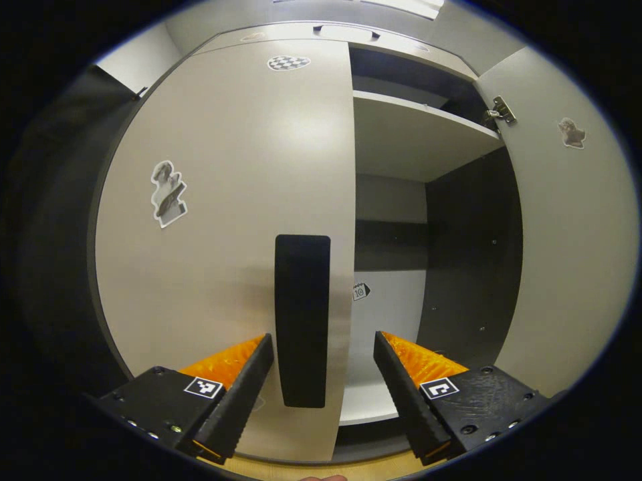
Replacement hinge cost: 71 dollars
<question>Estimate depth: the point at x=430, y=137. Report lengths in cm.</question>
<answer>23.3</answer>
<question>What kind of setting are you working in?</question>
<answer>Indoors, facing a cabinet</answer>
<question>Estimate how far from the lens the point at x=400, y=363 is. Report lengths in cm.</question>
<answer>9.2</answer>
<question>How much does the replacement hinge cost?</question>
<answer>71 dollars</answer>
<question>From the camera, how far is the point at x=470, y=250 (cm)?</question>
<answer>29.5</answer>
<question>Estimate how far from the lens the black vertical bar handle @ x=302, y=321 is. Report lengths in cm.</question>
<answer>10.4</answer>
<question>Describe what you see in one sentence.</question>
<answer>A pale cabinet with a black vertical handle stands in front of my gripper, with its left door closed and its right side open.</answer>
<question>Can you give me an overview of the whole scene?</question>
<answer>My two dark gripper fingers, with orange parts and black-and-white markers, point toward a pale cabinet seen through a wide fisheye lens. The left door is shut and has a black handle and a few stickers, while the right door is swung open. The open side shows a shelf and a mostly empty interior with dark and light panels.</answer>
